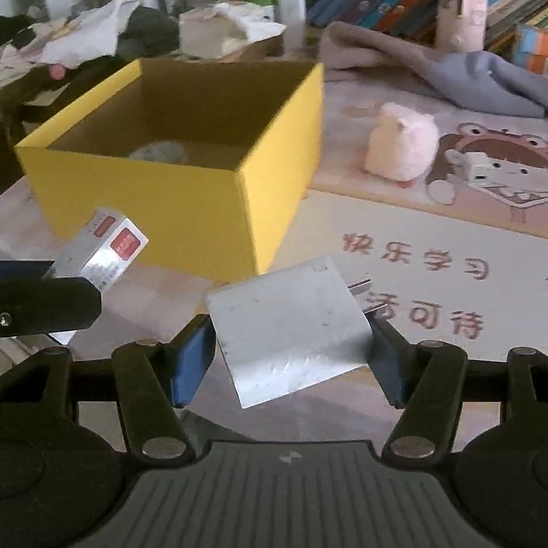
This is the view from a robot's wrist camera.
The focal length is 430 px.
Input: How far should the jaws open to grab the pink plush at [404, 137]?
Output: 0.072 meters
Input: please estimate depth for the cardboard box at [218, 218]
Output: 0.308 meters
